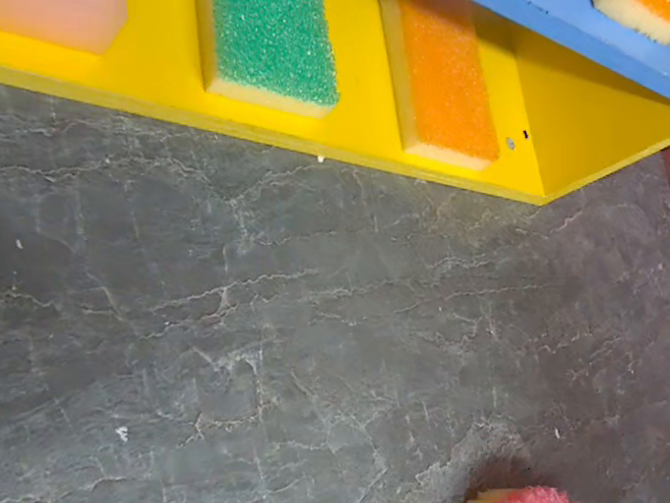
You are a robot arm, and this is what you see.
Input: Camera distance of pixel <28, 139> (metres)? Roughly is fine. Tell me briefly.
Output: 0.28 m.
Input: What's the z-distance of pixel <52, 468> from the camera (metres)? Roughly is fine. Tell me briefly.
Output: Estimated at 0.25 m.
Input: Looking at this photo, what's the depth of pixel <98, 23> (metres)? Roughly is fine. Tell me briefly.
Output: 0.28 m, roughly.
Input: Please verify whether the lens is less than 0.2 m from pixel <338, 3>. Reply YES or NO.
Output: NO
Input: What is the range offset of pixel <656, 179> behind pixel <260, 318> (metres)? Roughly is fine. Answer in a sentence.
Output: Pixel <656, 179> is 0.33 m farther back.
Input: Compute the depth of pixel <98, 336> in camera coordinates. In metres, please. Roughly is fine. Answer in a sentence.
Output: That's 0.27 m.
